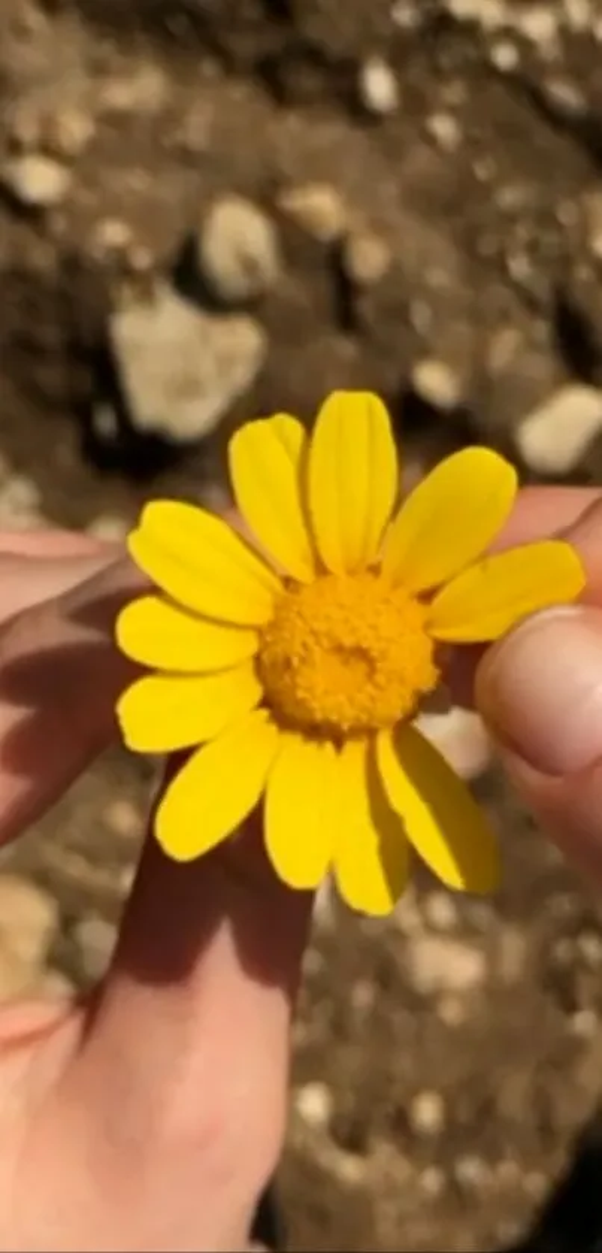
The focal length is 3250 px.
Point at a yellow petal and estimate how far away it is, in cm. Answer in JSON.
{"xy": [351, 478], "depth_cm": 29.8}
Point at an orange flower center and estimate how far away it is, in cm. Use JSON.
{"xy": [345, 654], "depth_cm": 30.0}
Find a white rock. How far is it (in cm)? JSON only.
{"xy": [182, 365], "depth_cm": 42.2}
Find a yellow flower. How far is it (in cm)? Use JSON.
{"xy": [324, 648], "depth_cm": 29.9}
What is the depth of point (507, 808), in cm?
42.1
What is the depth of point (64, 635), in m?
0.34
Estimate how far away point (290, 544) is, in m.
0.30
